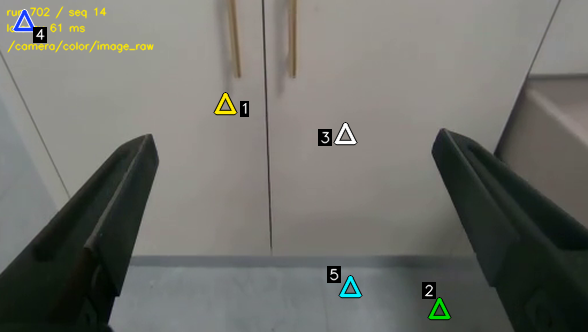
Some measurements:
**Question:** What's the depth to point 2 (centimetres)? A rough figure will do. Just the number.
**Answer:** 87

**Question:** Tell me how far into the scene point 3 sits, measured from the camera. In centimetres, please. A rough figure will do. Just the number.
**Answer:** 64

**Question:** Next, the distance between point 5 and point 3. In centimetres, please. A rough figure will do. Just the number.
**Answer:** 43

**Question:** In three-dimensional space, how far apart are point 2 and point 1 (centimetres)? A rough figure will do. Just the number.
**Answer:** 67

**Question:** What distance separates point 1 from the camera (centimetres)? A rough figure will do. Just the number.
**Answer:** 60

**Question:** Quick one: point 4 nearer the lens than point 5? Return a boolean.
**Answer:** true

